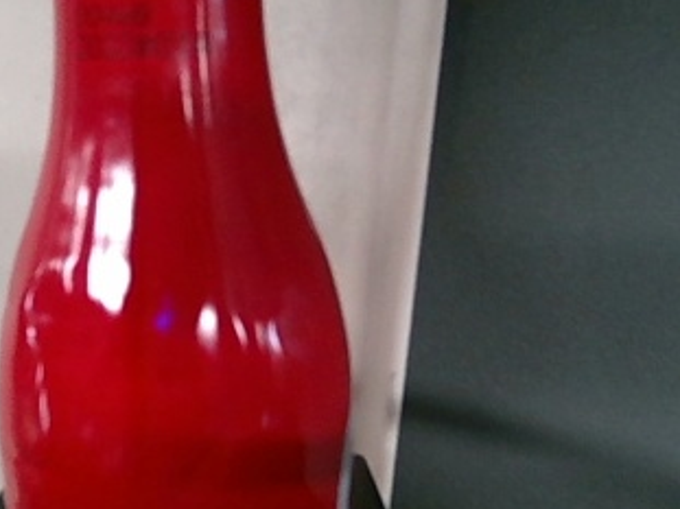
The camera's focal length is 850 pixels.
Operator: depth from camera for the surface at (219, 296)
a: 4.2 inches
b: 2.8 inches
Robot: a: 4.2 inches
Operator: Work out how far the surface at (385, 178) is from the camera's viewpoint.
a: 13.8 inches
b: 46.8 inches
c: 25.4 inches
d: 7.5 inches
Robot: d: 7.5 inches
Operator: From where this photo was taken, how far away is the surface at (549, 315)?
a: 12.6 inches
b: 7.7 inches
c: 20.7 inches
Robot: b: 7.7 inches
Operator: I want to know how far the surface at (401, 160) is from the camera.
a: 7.5 inches
b: 4.2 inches
c: 13.2 inches
Robot: a: 7.5 inches
Operator: distance from the surface at (132, 468) to the surface at (385, 178)?
a: 1.7 inches
b: 4.0 inches
c: 1.1 inches
d: 2.6 inches
Robot: b: 4.0 inches
Operator: Give me the depth of the surface at (438, 68).
a: 15.1 inches
b: 3.6 inches
c: 7.4 inches
Robot: c: 7.4 inches
